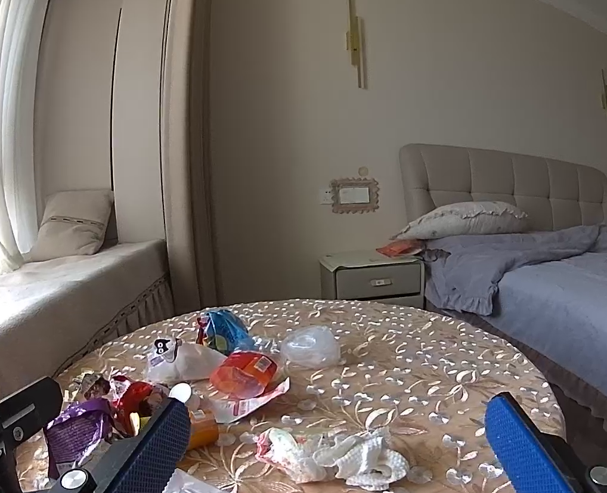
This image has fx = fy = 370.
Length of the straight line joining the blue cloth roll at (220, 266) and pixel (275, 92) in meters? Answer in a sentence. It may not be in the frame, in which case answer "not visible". not visible
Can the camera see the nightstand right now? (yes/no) Yes.
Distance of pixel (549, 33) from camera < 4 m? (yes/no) Yes.
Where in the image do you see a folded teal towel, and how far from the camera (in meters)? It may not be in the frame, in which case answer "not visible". not visible
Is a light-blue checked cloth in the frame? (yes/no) No.
